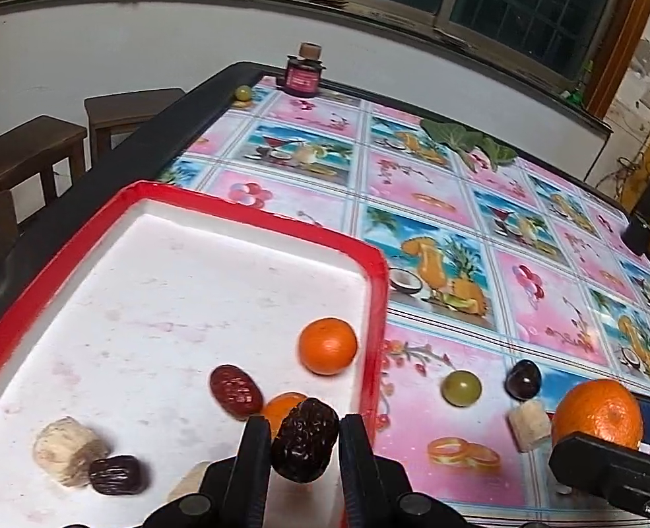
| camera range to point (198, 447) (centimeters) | 18 |
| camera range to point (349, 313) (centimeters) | 28 |
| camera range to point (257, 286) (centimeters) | 28 |
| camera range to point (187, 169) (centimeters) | 39 |
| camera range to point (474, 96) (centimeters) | 132 |
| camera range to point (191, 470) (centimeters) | 15 |
